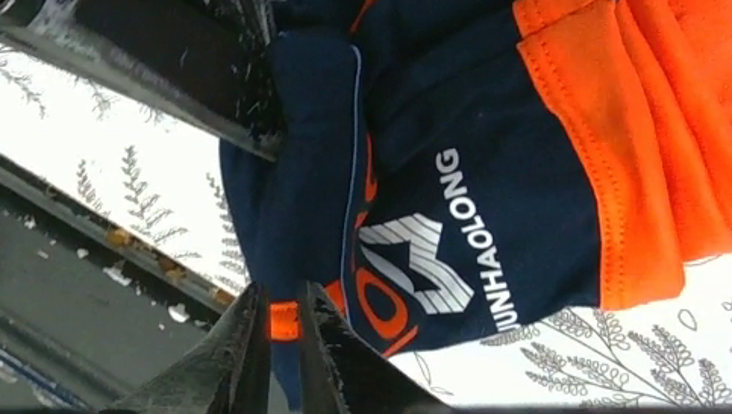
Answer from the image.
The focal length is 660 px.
nearer to lens (the surface at [346, 134] / the surface at [497, 340]) = the surface at [346, 134]
range to the surface at [409, 21] = 16 centimetres
the surface at [716, 366] camera depth = 20 centimetres
